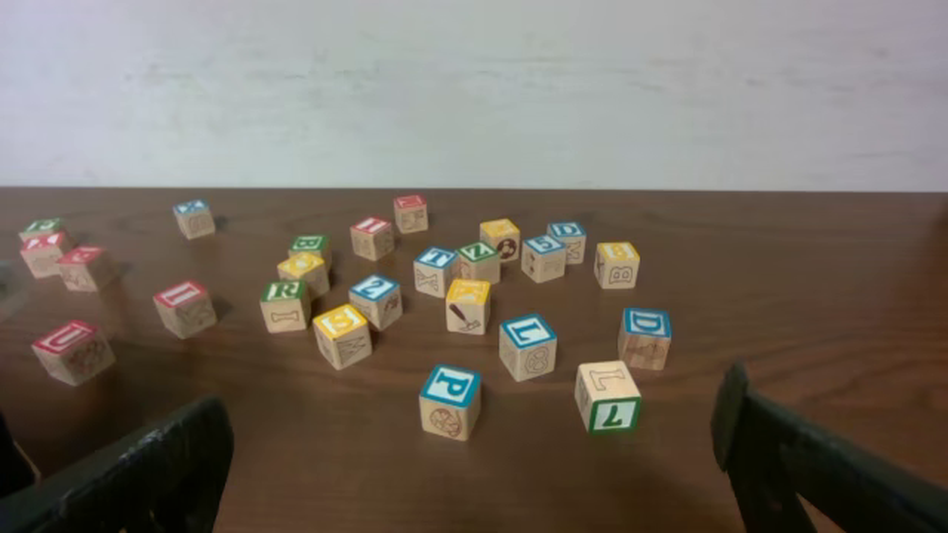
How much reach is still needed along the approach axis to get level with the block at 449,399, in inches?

~6.0 in

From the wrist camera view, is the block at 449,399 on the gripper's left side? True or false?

True

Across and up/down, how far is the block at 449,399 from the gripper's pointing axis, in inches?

0.5 in left and 4.6 in down

